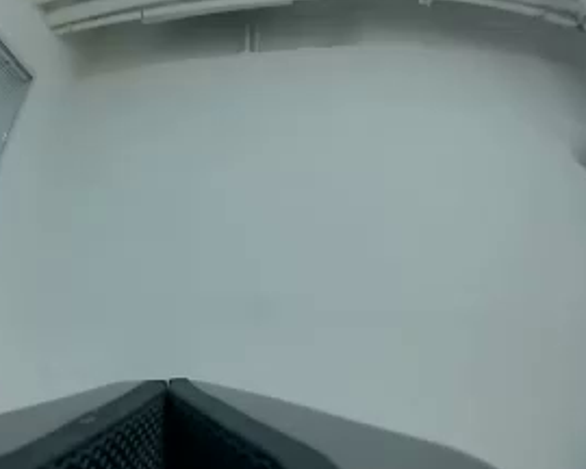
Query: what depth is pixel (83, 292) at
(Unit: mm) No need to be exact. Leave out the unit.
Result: 1126
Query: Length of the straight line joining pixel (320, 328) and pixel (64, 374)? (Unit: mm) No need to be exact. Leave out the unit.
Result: 984
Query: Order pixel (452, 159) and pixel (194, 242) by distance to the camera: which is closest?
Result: pixel (194, 242)
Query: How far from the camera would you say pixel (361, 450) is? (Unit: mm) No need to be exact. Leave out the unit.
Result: 68
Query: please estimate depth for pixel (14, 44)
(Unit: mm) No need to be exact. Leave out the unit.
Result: 1060
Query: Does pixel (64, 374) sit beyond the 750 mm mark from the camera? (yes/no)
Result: Yes
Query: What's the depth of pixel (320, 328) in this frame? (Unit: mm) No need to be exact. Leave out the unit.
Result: 1191
